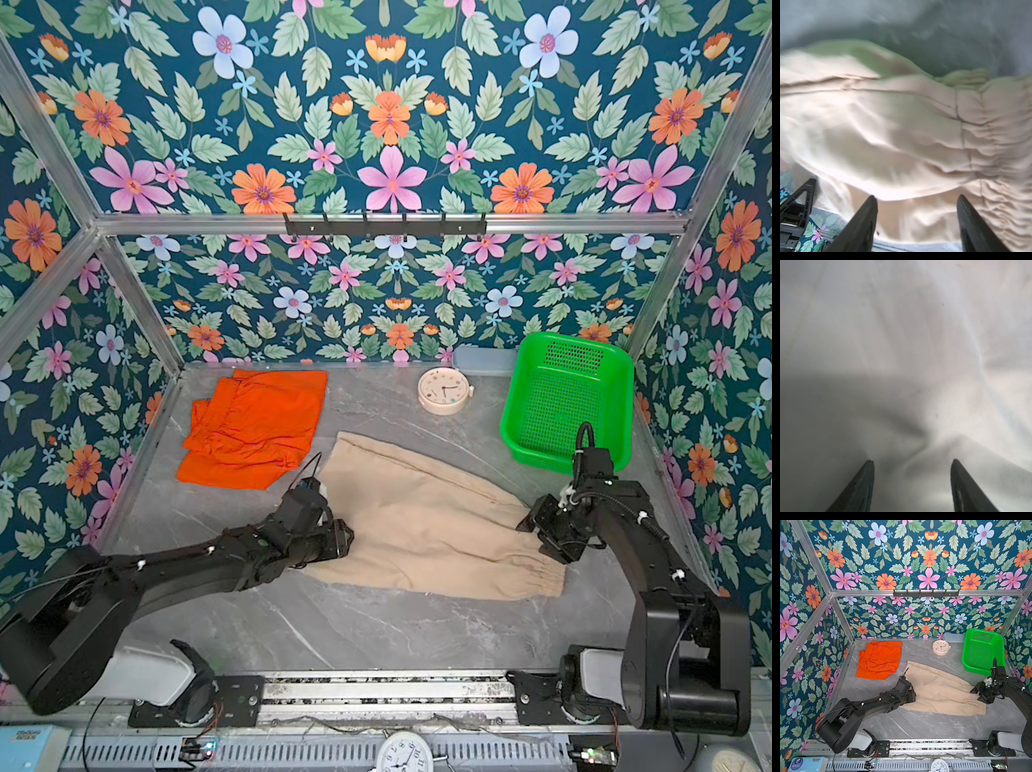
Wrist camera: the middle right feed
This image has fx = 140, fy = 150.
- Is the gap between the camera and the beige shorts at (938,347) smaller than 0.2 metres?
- Yes
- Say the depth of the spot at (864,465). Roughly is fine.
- Approx. 0.09 metres
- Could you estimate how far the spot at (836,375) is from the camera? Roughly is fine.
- Approx. 0.10 metres
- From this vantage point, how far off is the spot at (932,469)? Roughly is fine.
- Approx. 0.12 metres
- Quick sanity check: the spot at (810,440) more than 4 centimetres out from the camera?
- Yes
